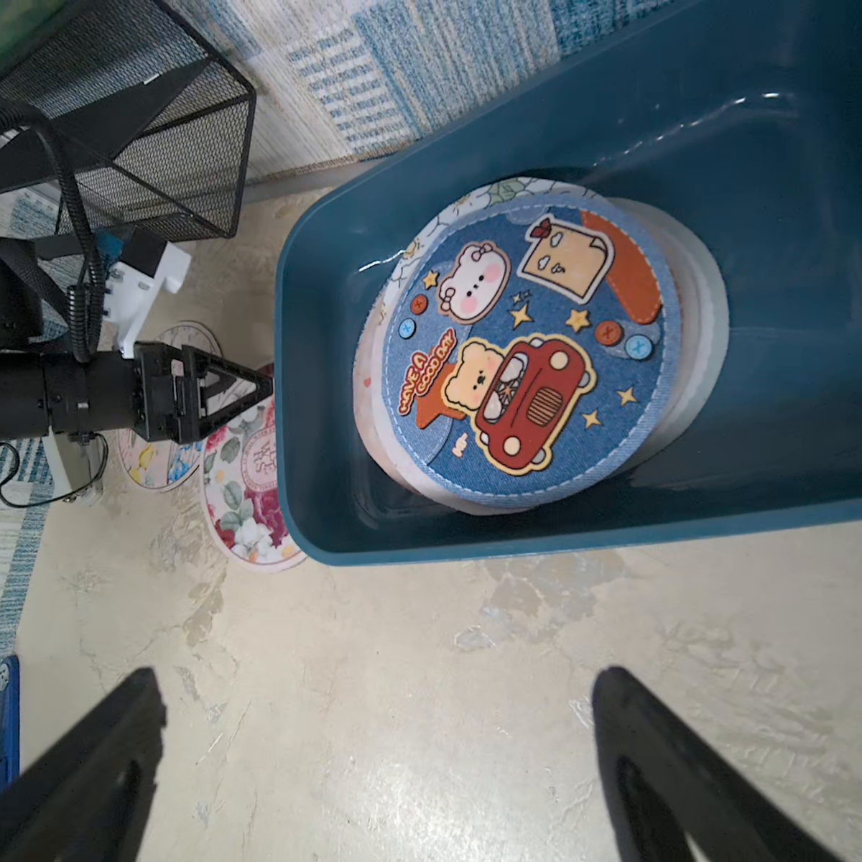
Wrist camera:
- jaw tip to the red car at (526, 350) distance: 0.235 m
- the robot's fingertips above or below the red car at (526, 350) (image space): below
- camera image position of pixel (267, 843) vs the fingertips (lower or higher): lower
